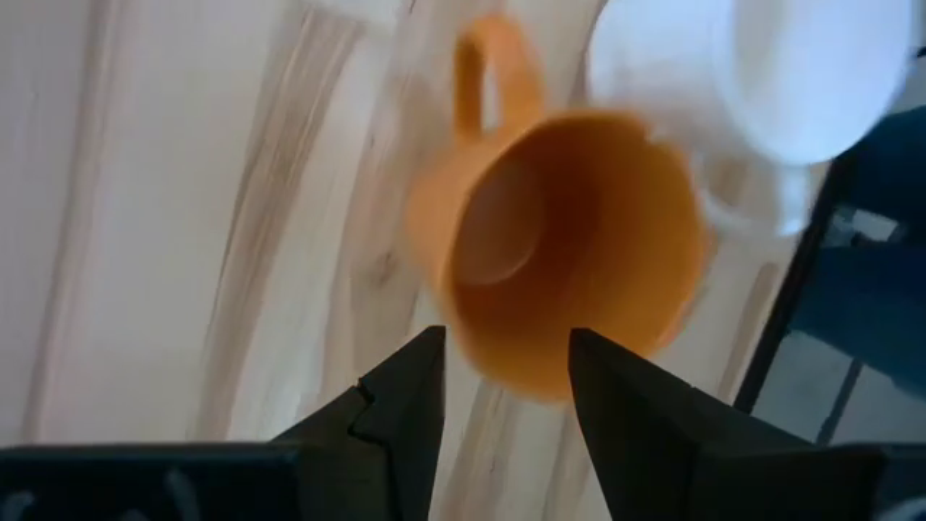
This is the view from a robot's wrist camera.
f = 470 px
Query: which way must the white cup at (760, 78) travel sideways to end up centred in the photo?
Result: left
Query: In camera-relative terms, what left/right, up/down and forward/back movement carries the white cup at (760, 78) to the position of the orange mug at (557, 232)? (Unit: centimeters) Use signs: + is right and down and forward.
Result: (-5.4, +4.6, +6.8)
